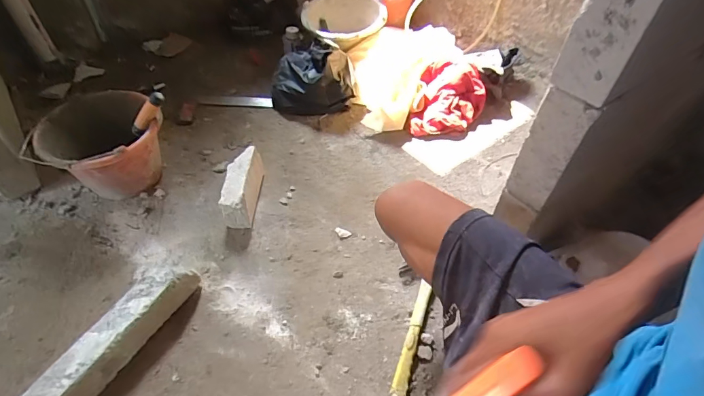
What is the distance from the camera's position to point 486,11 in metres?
1.300

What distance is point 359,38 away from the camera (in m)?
1.182

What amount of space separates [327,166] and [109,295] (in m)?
0.555

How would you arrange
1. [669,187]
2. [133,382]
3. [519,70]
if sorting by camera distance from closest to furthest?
[133,382]
[669,187]
[519,70]

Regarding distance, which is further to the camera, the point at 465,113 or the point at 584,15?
the point at 465,113

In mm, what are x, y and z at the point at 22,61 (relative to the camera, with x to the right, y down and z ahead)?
(-1058, -437, 1270)

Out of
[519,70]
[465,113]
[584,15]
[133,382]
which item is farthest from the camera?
[519,70]

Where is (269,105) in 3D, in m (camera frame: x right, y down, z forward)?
(-0.251, -0.282, 1.205)

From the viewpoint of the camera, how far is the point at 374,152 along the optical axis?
3.431ft

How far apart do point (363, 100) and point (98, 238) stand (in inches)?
30.48

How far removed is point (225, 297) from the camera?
0.777 meters

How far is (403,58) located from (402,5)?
0.841 feet

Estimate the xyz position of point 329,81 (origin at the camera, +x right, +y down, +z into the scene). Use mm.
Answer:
(-62, -320, 1086)

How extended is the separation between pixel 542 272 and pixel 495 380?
0.240 m

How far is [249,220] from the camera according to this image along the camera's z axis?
2.829 feet

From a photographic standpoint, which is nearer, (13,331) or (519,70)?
(13,331)

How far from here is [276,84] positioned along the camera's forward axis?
3.836ft

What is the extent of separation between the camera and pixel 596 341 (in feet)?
0.916

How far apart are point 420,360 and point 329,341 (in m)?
0.167

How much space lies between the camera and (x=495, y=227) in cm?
52.9

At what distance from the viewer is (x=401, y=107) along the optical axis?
1074 mm

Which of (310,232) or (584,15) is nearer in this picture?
(584,15)

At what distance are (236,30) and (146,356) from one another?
1.197 meters
